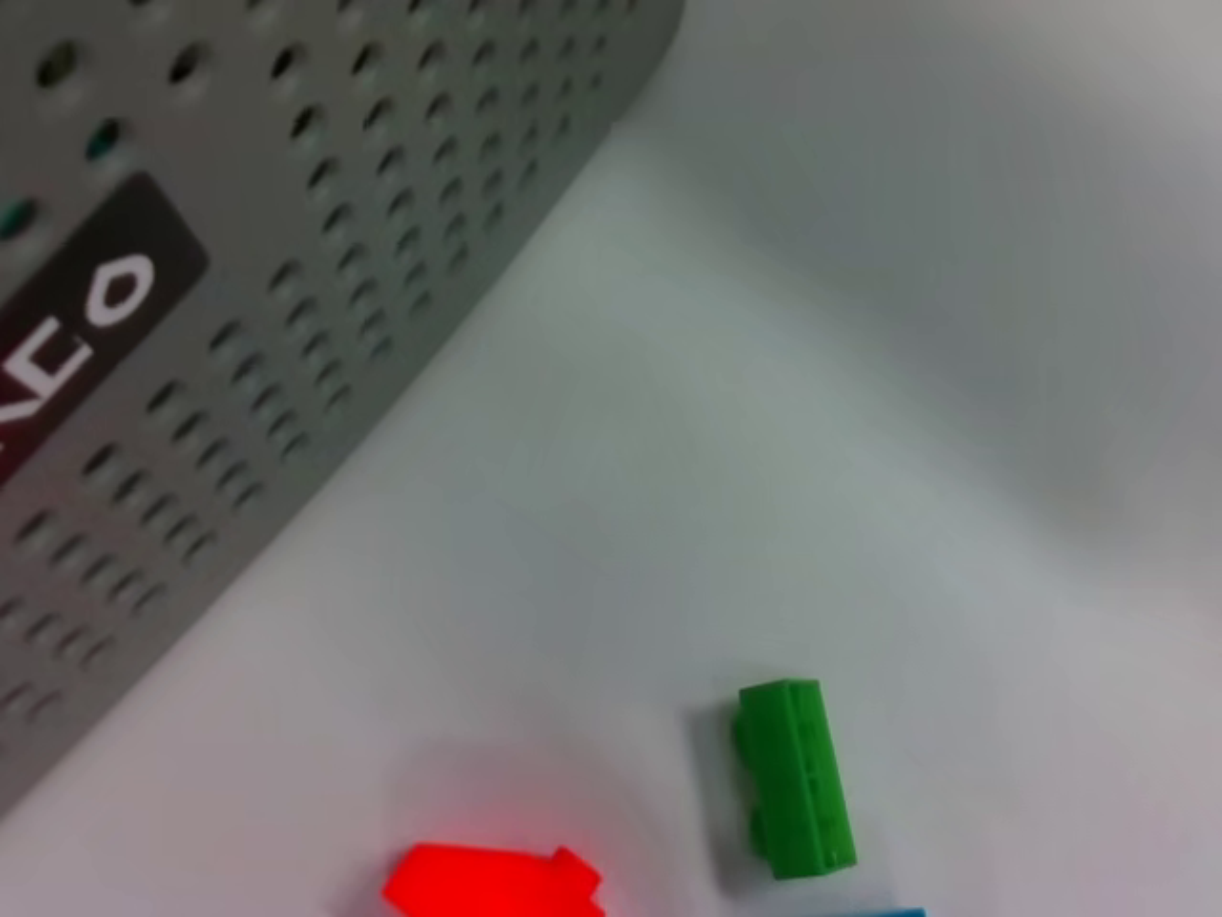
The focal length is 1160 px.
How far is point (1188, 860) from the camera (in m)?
0.209
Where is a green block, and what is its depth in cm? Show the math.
Pixel: (783, 736)
Edge pixels: (769, 685), (809, 875)
Span in pixels = sqrt((809 - 769)^2 + (875 - 685)^2) = 194 px
Real span: about 3.1 cm
Distance = focal length * real span / span in pixels = 1160 * 3.1 / 194 = 18.5 cm
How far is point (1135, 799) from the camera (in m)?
0.211
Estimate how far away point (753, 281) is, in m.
0.237
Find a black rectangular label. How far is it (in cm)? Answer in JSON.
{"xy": [134, 258], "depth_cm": 11.5}
